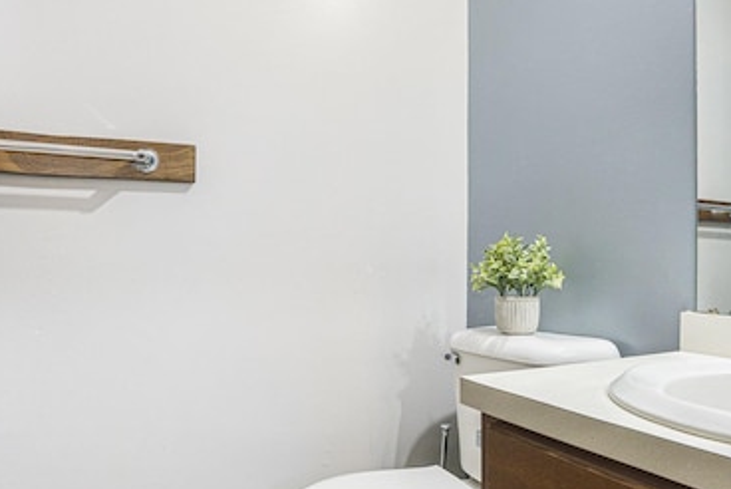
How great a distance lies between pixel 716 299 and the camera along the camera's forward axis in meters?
1.10

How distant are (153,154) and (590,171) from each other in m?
1.06

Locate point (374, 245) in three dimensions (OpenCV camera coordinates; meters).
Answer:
(0.03, 0.01, 1.73)

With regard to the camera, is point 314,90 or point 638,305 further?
point 314,90

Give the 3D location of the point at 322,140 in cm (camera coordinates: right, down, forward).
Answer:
(-11, -29, 168)

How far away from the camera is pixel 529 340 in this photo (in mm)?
1327

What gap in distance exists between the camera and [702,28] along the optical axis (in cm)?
116

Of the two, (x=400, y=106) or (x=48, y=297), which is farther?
(x=400, y=106)

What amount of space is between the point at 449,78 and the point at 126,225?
1049mm

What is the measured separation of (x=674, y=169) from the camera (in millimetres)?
1196

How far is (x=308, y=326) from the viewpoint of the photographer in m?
1.64

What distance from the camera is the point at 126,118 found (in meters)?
1.51

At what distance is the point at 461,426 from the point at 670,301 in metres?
0.60

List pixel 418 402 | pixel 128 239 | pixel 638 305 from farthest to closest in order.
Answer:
pixel 418 402 → pixel 128 239 → pixel 638 305

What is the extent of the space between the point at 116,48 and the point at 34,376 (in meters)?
0.79

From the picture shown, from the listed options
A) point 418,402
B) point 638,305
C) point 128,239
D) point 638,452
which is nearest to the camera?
point 638,452

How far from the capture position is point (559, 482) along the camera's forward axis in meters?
0.70

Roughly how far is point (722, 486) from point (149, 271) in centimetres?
132

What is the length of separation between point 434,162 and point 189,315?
0.85m

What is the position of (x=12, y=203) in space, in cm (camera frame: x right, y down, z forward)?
(-77, -9, 140)

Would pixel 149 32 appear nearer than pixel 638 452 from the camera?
No

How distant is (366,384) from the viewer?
5.59 feet

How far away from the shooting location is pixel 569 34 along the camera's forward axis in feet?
4.90
